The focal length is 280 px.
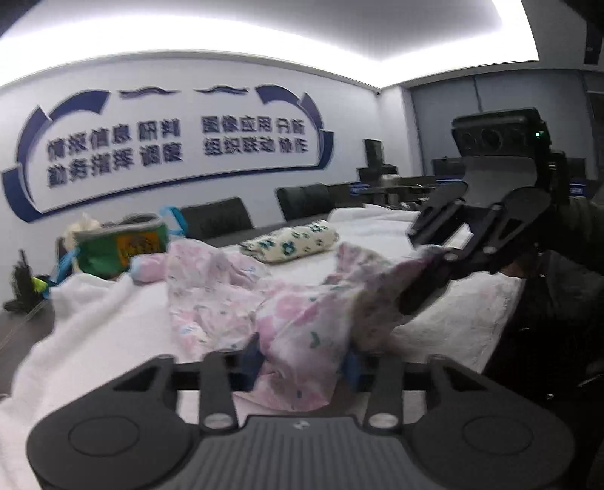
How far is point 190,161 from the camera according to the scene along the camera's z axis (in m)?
2.528

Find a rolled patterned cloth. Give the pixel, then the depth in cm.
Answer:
[292,241], 53.8 cm

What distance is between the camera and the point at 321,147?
138.10 inches

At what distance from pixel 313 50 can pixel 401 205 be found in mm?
3165

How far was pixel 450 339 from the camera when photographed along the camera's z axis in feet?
0.688

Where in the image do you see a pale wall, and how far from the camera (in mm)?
[234,75], 2601 mm

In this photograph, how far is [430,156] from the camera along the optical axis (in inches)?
156.12

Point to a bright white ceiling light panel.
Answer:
[264,29]

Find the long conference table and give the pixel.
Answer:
(22, 335)

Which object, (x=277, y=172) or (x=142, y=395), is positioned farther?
(x=277, y=172)

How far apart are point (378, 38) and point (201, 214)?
131.27 inches

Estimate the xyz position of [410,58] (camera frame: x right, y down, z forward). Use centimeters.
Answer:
(166.6, -333.8, 318.2)

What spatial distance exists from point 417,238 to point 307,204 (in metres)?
1.891

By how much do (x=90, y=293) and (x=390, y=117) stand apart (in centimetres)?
481.9

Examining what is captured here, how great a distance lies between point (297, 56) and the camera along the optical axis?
9.415 feet

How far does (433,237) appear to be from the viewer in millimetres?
203

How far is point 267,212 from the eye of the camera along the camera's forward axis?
317.4cm

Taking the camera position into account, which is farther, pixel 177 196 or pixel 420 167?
pixel 420 167

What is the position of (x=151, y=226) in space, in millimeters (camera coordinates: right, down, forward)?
(-412, -128, 687)

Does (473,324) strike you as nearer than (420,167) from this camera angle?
Yes

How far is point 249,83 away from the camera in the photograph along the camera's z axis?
8.970ft
